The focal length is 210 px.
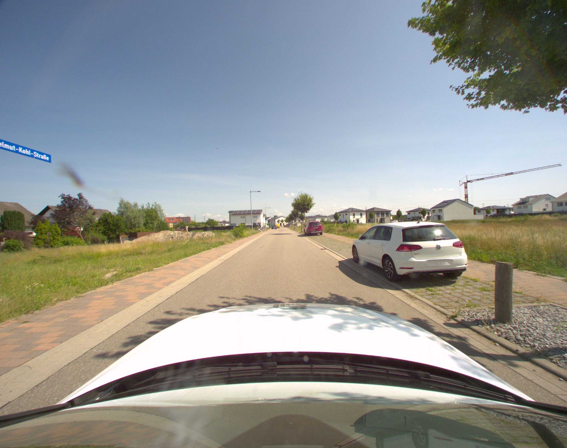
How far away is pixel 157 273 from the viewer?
22.5ft

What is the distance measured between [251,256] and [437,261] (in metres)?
7.34

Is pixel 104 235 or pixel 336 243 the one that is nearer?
pixel 336 243

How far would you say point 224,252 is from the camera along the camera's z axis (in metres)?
11.6

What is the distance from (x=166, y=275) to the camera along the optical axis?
6.57 metres

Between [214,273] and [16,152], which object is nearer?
[16,152]

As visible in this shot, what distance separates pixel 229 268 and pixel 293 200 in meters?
24.7

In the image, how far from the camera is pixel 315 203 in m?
31.1

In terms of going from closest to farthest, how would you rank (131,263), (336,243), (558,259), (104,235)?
(558,259), (131,263), (336,243), (104,235)

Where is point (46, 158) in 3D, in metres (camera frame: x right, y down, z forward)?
(-4.58, -1.21, 4.03)

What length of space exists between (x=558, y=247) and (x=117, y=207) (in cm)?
7139

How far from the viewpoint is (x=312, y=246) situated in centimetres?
1387

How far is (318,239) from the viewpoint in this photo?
758 inches

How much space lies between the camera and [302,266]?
25.0ft

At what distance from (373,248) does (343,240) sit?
34.8 feet

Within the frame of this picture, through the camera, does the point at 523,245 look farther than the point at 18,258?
No

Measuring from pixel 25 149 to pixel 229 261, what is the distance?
6351 mm

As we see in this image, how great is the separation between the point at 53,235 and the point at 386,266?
142 feet

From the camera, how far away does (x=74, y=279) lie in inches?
236

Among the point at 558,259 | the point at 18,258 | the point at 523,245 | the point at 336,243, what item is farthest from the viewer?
the point at 18,258

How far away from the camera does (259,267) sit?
749 centimetres

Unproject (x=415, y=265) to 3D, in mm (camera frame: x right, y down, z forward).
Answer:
(2935, 960, 4845)

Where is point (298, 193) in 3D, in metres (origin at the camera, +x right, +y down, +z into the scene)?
(1.73, -4.26, 31.86)
